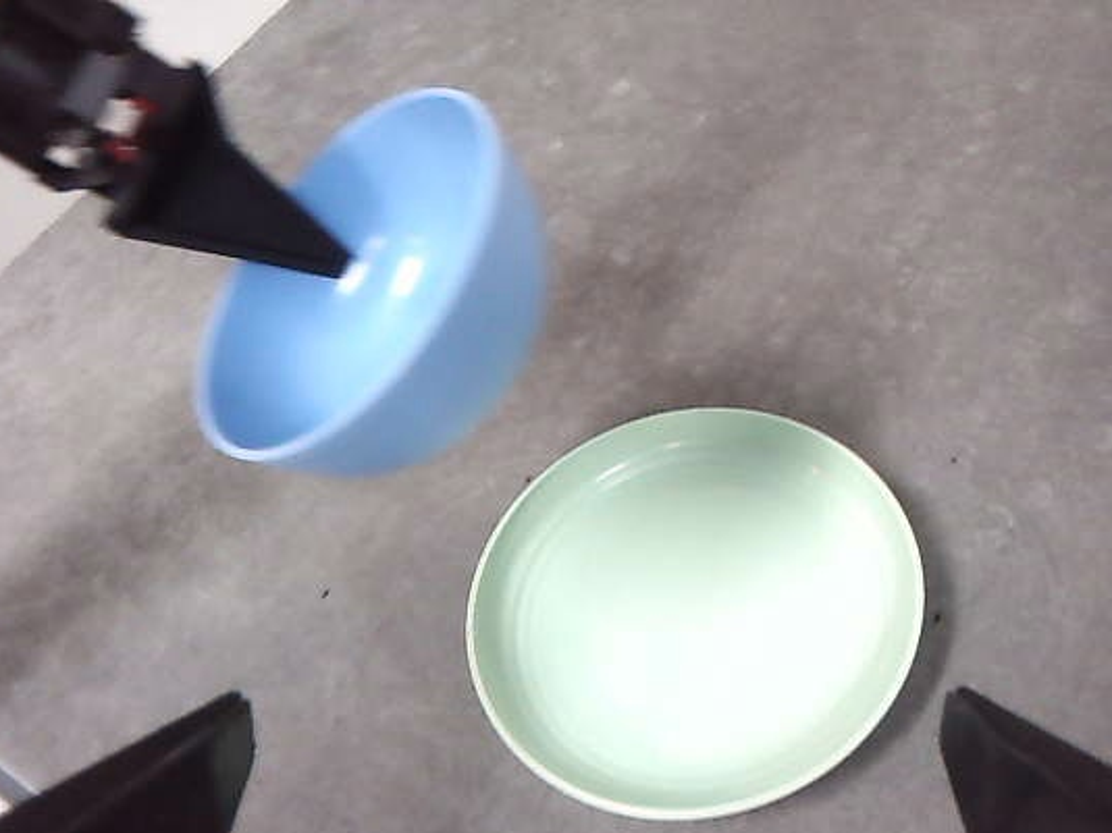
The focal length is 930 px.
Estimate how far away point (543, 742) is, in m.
0.395
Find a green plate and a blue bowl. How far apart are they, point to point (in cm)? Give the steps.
Green plate: pixel (697, 597), depth ≈ 42.5 cm
Blue bowl: pixel (285, 364), depth ≈ 38.8 cm
Offset in the image plane ≈ 20.1 cm
Depth offset = 42.5 − 38.8 = 3.7 cm
Distance = √(offset in the image plane² + depth offset²) = √(20.1² + 3.7²) = 20.4 cm
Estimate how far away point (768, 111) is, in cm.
61.4
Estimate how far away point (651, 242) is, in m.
0.574
